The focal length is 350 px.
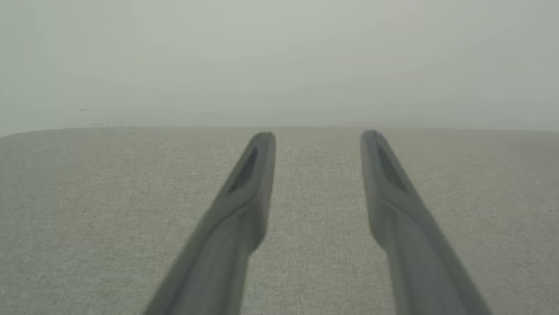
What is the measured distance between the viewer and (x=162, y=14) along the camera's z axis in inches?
23.42

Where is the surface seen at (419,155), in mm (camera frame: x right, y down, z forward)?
(166, -2, 407)

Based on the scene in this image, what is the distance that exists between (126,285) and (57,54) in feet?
1.770

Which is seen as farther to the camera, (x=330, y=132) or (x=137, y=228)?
(x=330, y=132)

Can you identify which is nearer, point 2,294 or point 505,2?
point 2,294

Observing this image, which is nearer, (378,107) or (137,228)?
(137,228)

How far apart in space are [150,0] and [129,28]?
0.211 ft

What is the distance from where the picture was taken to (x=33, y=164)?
41.2 cm

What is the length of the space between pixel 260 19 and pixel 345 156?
0.315 meters

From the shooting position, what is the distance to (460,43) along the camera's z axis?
1.949 feet

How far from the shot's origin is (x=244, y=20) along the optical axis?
591 millimetres

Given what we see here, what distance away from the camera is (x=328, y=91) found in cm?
65.4

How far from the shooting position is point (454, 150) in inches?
16.60

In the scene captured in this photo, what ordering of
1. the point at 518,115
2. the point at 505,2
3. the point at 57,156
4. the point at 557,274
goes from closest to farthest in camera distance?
the point at 557,274 < the point at 57,156 < the point at 505,2 < the point at 518,115

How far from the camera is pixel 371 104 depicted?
66.6 cm

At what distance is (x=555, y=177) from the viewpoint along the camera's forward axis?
362 millimetres

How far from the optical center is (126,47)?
24.84 inches

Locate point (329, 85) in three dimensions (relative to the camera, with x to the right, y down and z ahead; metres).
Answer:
(0.093, -0.136, 0.647)

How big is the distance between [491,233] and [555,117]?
1.886ft

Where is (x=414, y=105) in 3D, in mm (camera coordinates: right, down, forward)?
(265, -102, 665)

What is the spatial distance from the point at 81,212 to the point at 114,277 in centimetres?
9.0

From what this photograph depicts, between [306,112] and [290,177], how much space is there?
32.9 cm

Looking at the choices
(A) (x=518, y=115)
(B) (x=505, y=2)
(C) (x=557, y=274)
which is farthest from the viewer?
(A) (x=518, y=115)
